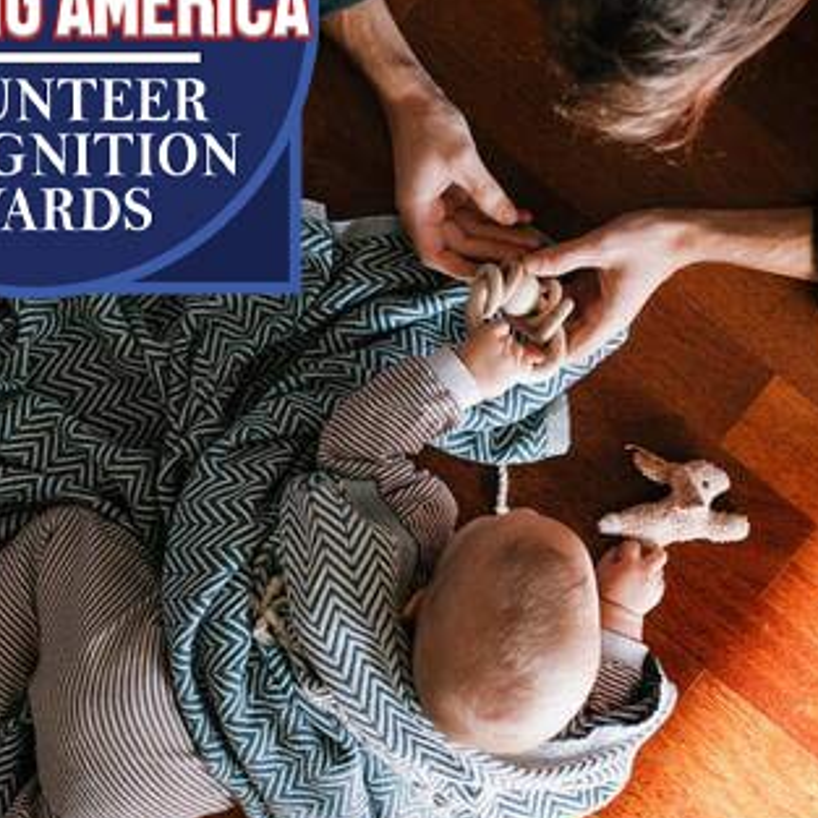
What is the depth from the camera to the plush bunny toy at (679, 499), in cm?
108.5
